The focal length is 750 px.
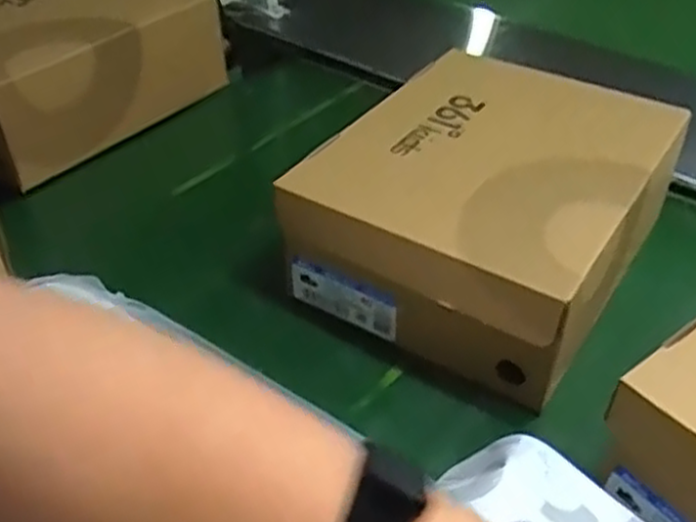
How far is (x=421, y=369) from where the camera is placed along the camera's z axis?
596 millimetres

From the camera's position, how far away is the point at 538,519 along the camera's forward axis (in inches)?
14.06

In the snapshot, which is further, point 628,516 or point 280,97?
point 280,97

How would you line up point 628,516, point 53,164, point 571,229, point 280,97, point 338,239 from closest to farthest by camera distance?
point 628,516
point 571,229
point 338,239
point 53,164
point 280,97

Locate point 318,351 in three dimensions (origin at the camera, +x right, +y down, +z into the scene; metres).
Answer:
(-0.025, 0.075, 0.621)

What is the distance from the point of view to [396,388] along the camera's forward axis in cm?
58.1

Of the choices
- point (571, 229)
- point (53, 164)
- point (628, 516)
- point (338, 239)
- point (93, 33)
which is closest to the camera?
point (628, 516)

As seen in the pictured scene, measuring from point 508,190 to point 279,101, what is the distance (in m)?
0.393

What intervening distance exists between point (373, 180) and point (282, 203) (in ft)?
0.243

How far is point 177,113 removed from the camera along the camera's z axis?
2.724 feet

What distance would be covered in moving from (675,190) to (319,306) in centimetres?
35.6

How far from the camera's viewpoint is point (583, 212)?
0.547 m

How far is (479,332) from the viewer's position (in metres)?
0.545

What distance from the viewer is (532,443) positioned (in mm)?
389

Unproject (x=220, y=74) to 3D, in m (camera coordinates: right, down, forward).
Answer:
(-0.144, -0.210, 0.849)

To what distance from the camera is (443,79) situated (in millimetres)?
667

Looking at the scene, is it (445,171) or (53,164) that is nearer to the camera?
(445,171)

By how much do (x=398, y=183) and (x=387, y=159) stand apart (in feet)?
0.093

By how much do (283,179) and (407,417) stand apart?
7.93 inches

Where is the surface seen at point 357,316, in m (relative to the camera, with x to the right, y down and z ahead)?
(0.008, 0.045, 0.613)

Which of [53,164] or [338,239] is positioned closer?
[338,239]

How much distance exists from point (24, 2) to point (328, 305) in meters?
0.439

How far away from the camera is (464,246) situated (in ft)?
1.770
